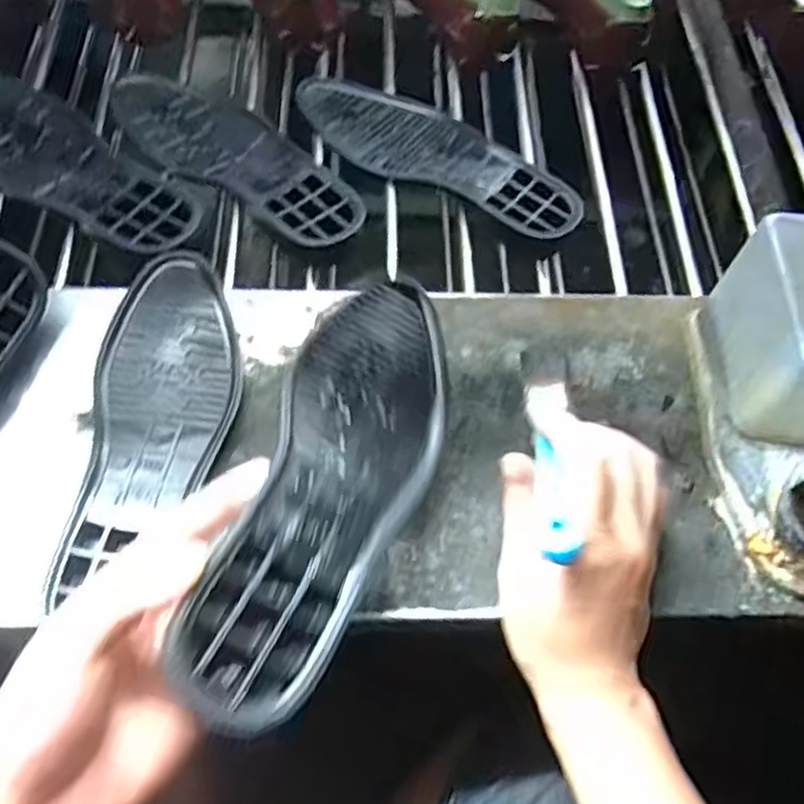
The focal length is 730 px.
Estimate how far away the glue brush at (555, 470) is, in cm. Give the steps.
Opposite edges: (542, 349), (563, 566)
True size across the line of sight ~ 11.9 cm
Size in the image = sqrt((563 - 542)**2 + (566 - 349)**2) = 218 px
Depth = focal length * true size / size in the image = 730 * 11.9 / 218 = 39.8 cm
